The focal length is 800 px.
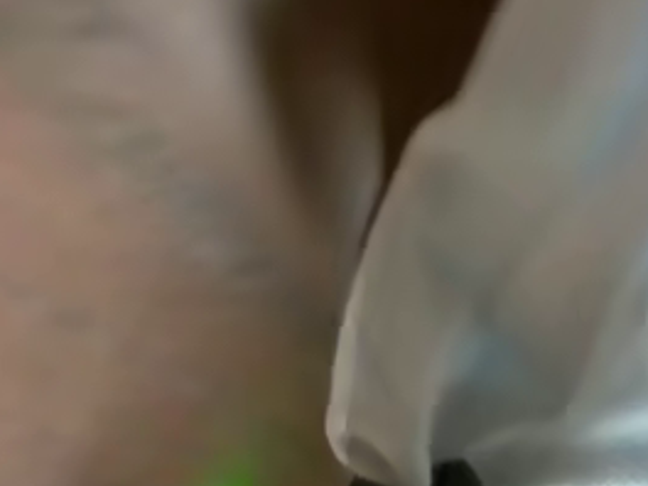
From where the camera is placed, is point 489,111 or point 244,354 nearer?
point 489,111

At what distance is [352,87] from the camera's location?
0.066m

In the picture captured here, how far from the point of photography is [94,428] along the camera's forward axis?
0.368 feet

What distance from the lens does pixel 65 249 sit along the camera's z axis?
3.49 inches

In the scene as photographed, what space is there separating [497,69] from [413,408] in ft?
0.148

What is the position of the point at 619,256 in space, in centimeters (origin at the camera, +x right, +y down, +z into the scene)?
(2.5, 0.1, 6.6)

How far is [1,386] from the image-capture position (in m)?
0.111

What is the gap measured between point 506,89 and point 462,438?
4.7cm

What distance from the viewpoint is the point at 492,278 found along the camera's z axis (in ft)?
0.251

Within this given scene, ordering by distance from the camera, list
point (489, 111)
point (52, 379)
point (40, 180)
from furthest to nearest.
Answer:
point (52, 379) > point (40, 180) > point (489, 111)

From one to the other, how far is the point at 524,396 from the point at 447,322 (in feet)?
0.042

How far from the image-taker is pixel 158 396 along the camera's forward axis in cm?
10.3

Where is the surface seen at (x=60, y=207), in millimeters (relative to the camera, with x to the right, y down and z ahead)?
(-26, -4, 84)

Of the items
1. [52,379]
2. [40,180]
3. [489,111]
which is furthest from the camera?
[52,379]

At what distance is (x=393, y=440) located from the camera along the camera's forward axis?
9.4 centimetres

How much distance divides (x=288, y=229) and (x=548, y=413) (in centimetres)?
3.5

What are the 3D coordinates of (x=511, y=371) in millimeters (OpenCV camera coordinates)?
(20, 14, 83)

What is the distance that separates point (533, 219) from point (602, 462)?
3.3 centimetres

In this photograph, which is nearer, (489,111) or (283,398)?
(489,111)

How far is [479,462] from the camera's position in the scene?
0.093 meters

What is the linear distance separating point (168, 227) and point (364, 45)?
3.0 cm

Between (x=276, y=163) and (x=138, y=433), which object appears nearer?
(x=276, y=163)

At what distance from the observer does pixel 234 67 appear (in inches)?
2.66
